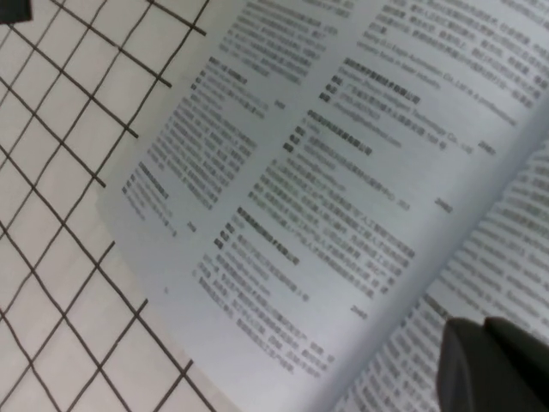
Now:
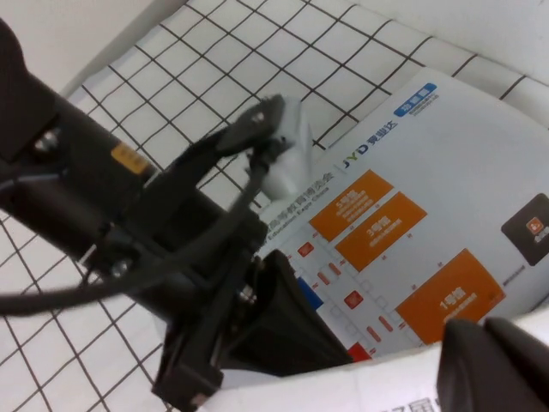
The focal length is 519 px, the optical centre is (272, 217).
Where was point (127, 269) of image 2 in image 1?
moved
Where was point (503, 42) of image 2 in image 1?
out of view
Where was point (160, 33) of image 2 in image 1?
out of view
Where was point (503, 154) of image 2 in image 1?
out of view
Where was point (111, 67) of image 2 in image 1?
out of view
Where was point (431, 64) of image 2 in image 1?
out of view
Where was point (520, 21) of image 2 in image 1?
out of view
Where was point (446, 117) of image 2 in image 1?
out of view
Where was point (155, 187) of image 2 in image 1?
moved
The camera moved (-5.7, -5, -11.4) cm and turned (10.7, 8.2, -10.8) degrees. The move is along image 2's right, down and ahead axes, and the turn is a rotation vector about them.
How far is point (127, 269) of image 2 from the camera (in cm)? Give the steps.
Match in image 1: it moved, so can't triangulate
Depth by eye ≈ 22.3 cm
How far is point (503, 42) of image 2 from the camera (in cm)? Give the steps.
Match in image 1: out of view, so can't triangulate
Depth by eye ≈ 45.2 cm
